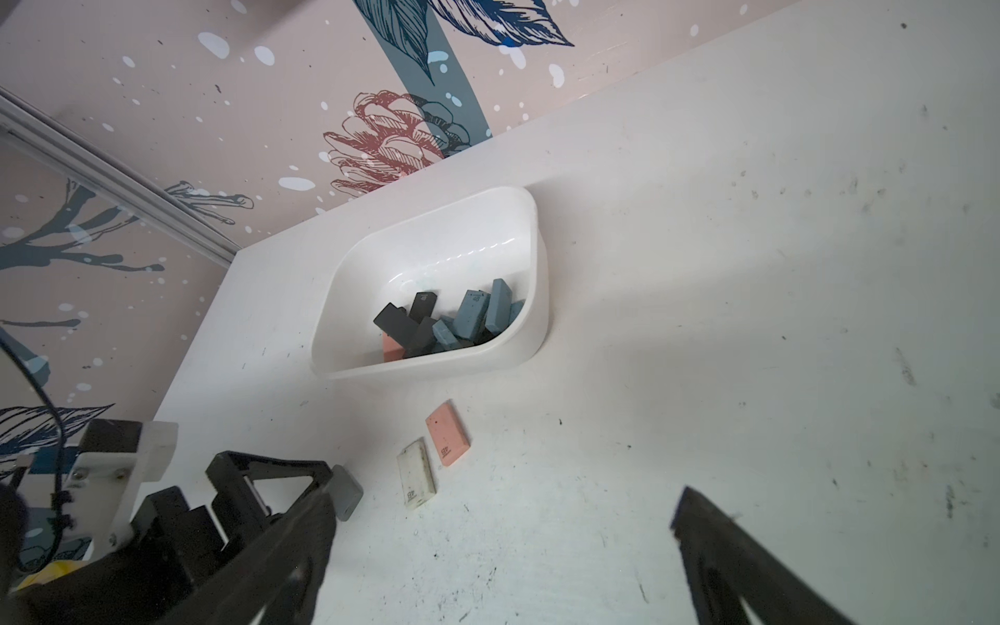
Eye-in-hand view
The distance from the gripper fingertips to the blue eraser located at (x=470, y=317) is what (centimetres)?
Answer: 23.0cm
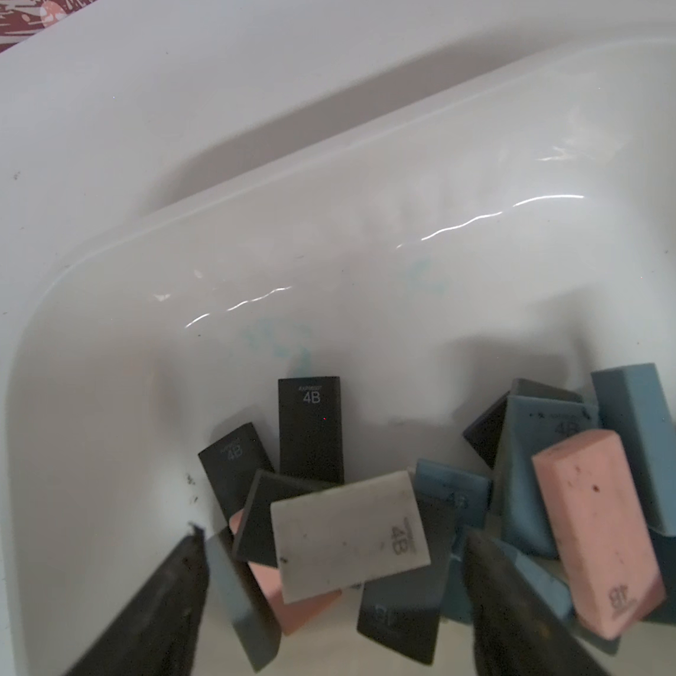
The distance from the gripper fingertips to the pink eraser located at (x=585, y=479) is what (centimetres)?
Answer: 7.2cm
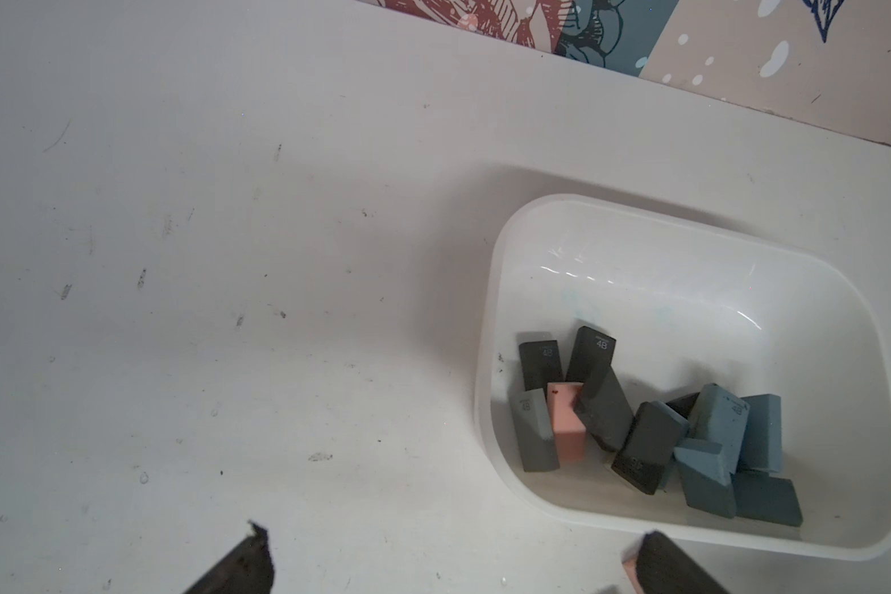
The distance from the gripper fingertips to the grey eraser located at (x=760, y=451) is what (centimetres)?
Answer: 23.8cm
